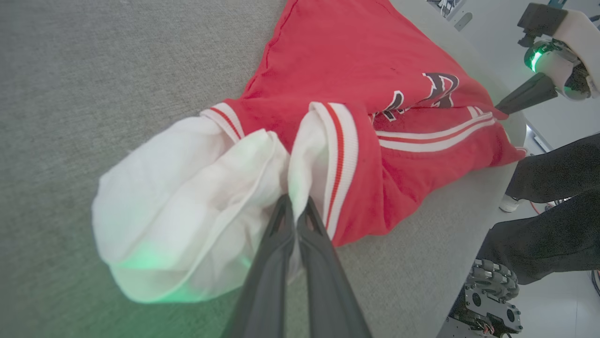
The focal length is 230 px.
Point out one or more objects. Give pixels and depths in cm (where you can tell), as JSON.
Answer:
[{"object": "sleeve", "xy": [187, 211]}, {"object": "table", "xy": [93, 71], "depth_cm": 12.2}]

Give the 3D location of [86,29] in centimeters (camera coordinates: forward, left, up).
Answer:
(13.3, 12.9, 8.1)

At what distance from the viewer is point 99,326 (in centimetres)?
8.4

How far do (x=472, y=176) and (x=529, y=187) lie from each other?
0.911m

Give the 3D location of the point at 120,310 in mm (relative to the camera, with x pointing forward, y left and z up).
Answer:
(88, 71, -59)

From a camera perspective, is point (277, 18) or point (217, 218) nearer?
point (217, 218)

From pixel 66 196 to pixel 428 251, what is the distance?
0.211 m

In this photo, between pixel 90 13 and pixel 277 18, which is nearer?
pixel 90 13

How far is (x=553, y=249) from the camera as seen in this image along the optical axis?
0.477 metres

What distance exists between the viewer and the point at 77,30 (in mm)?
131

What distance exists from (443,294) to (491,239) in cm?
59.8

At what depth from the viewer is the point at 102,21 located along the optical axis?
5.49 inches

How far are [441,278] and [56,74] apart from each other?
0.874 feet

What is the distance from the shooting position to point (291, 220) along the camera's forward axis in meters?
0.077

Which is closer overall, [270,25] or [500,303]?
[270,25]

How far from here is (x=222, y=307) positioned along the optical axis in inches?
4.05

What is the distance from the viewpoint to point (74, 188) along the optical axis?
9.6 cm

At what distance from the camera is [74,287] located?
85 mm
